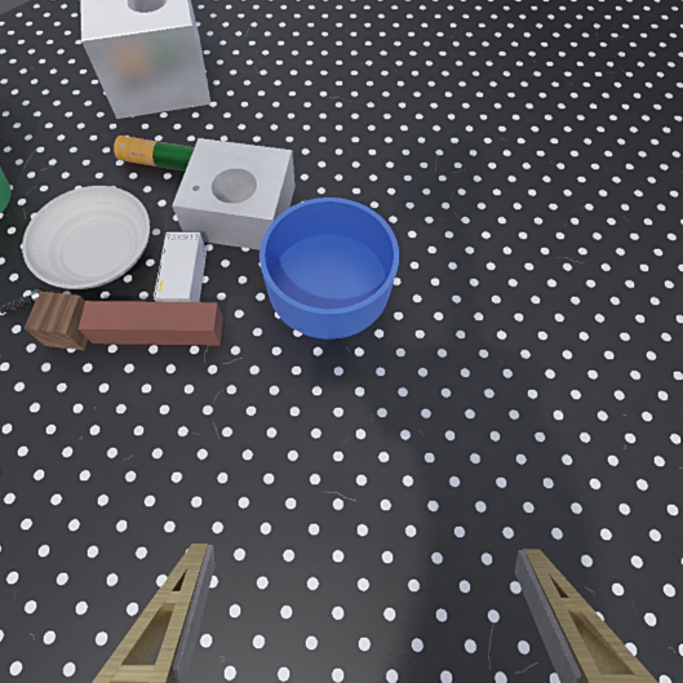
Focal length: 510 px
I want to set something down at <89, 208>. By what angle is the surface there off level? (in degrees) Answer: 40°
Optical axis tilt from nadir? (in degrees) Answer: 24°
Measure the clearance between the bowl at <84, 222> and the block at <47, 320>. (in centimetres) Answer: 0.7 cm
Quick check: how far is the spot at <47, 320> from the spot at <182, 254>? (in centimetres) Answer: 10.2 cm
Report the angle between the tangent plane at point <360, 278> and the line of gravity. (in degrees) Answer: 90°
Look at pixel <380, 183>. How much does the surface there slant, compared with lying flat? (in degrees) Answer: 0°
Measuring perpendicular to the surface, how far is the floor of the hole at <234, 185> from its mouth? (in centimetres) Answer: 2.3 cm
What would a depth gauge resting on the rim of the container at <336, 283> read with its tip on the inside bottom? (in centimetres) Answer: 3.8 cm
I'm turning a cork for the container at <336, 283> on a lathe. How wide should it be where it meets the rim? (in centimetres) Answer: 9.0 cm
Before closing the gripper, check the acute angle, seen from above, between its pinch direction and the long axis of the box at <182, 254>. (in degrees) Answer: 89°
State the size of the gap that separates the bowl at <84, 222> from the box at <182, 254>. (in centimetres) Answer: 1.3 cm
